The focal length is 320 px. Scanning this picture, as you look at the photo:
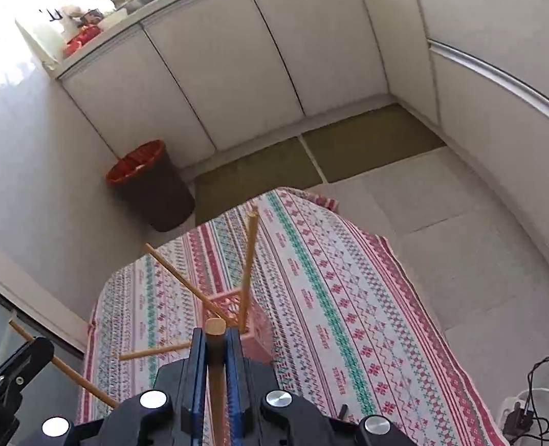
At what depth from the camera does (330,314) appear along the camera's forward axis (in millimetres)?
451

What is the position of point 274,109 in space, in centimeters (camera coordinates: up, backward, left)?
(46.9, -125.2, -1.3)

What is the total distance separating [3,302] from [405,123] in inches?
55.88

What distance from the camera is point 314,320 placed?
45.3 cm

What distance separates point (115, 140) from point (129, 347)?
982mm

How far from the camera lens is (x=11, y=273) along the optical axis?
440 mm

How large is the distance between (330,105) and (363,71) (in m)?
0.216

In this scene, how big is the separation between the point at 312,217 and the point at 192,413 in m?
0.554

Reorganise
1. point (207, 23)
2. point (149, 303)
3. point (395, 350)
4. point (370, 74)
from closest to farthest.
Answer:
point (395, 350)
point (149, 303)
point (207, 23)
point (370, 74)

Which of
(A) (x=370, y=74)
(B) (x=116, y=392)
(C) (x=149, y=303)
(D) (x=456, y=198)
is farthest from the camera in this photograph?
(A) (x=370, y=74)

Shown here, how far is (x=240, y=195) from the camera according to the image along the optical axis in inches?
47.58

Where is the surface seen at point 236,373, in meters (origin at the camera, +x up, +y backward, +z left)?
(-0.044, -0.085, 0.010)

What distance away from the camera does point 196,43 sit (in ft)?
3.309

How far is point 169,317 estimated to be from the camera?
54.5cm

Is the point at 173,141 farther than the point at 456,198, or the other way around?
the point at 173,141

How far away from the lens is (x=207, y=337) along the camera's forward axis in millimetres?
109

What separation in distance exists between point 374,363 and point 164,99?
1.155 meters

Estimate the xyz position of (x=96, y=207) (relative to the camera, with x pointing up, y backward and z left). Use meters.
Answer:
(0.068, -0.980, 0.614)

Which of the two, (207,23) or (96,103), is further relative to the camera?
(96,103)

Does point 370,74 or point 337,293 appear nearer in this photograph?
point 337,293

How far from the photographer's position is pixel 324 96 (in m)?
1.245

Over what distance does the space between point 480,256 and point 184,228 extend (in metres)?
1.017

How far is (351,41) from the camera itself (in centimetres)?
108.8
